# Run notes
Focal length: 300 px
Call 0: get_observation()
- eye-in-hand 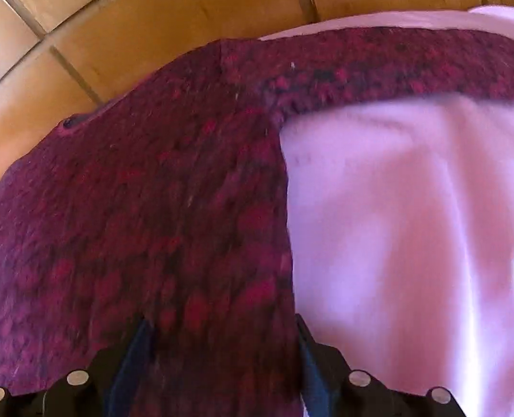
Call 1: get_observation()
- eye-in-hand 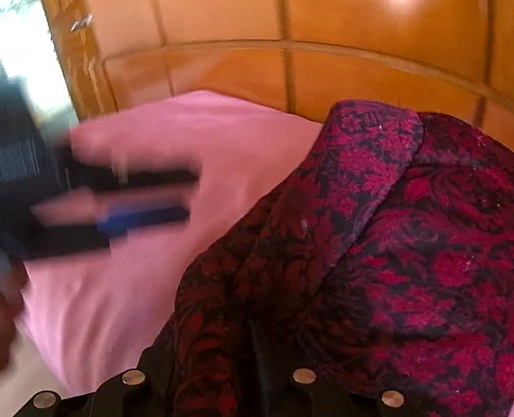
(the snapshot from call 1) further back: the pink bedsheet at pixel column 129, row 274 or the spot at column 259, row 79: spot at column 259, row 79
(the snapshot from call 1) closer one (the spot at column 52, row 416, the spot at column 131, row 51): spot at column 52, row 416
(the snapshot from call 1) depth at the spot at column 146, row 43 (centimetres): 71.9
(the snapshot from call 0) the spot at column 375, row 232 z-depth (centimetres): 12.0
